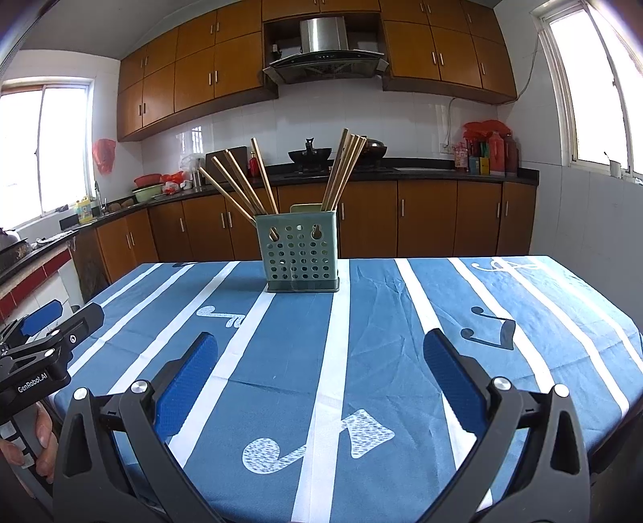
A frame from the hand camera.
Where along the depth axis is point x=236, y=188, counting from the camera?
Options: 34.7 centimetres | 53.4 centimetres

34.7 centimetres

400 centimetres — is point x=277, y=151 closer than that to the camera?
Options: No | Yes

Yes

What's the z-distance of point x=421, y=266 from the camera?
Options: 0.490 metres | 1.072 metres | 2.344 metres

0.490 metres

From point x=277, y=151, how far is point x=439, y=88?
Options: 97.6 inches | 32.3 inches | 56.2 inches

56.2 inches

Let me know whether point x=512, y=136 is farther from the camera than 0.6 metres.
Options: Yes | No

Yes

